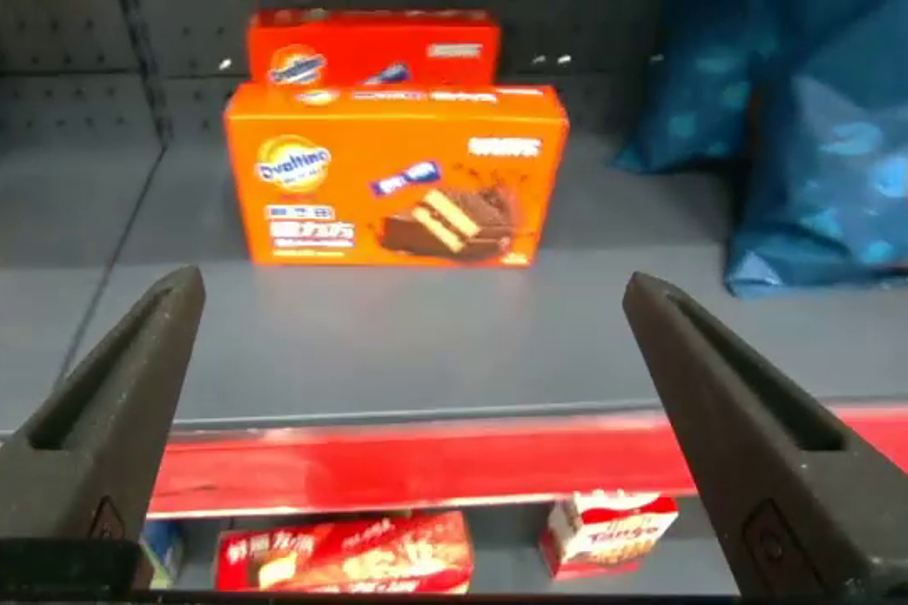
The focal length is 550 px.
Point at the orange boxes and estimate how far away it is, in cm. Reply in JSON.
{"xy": [394, 173], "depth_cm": 29.9}
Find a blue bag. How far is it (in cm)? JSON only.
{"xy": [829, 143], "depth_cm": 30.3}
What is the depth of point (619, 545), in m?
0.54
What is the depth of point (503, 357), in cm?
29.1
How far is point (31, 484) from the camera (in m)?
0.07
